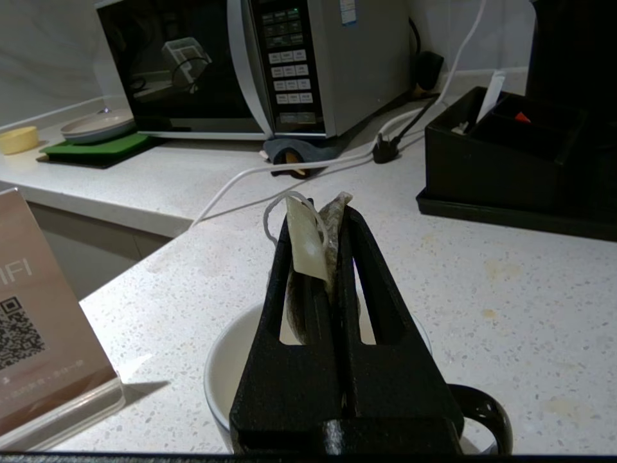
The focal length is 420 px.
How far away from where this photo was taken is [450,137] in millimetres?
381

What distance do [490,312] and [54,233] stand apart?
2.902 feet

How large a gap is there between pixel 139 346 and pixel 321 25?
0.438m

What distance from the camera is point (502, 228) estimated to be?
392 millimetres

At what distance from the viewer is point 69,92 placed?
4.159ft

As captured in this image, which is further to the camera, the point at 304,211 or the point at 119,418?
the point at 119,418

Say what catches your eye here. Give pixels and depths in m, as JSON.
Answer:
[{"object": "small pale tea bag", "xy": [308, 242], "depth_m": 0.097}]

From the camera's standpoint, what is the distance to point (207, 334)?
12.72 inches

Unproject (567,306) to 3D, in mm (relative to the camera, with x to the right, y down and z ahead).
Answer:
(179, 52, 297)

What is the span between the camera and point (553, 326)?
283mm

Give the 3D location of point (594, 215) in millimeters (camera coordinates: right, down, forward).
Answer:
(248, -13, 375)

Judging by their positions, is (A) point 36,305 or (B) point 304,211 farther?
(A) point 36,305

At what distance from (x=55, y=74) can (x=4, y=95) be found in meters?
0.159

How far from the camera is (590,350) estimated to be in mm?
262

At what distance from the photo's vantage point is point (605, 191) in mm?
413

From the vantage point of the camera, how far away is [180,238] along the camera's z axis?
1.517 ft

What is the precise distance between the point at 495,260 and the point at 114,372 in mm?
307

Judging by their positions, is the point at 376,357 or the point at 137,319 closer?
the point at 376,357
